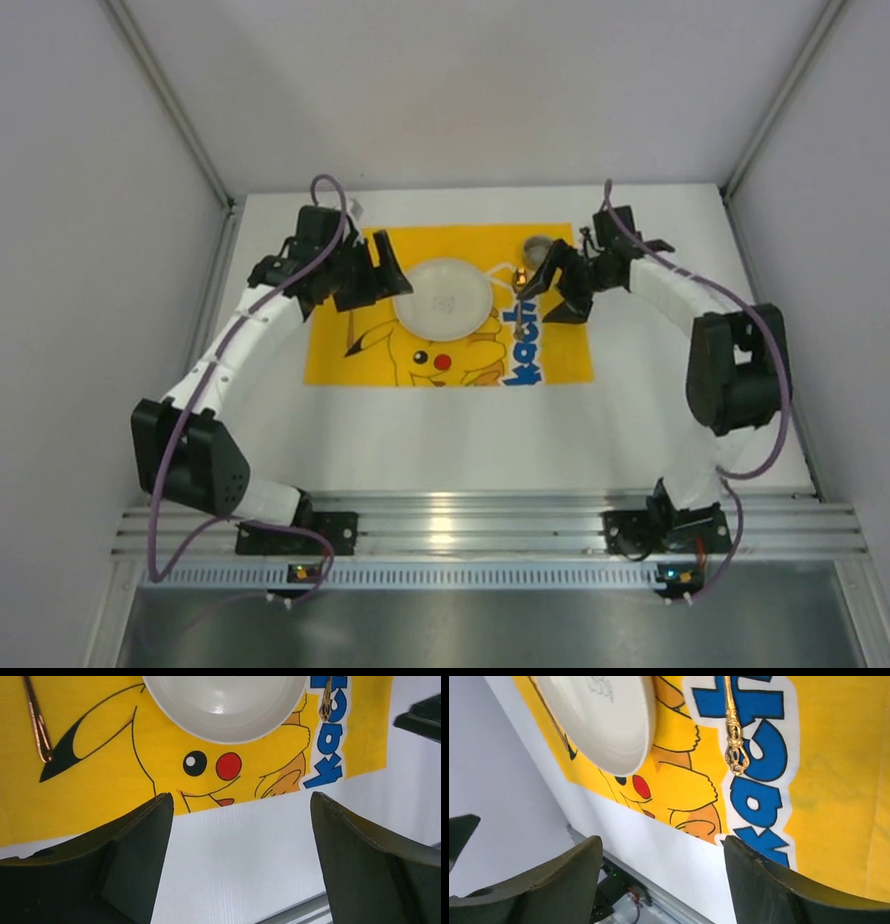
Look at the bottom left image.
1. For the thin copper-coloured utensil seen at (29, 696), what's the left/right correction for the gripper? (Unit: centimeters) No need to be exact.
18 cm to the left
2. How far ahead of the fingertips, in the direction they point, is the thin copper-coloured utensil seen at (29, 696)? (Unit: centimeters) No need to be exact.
12 cm
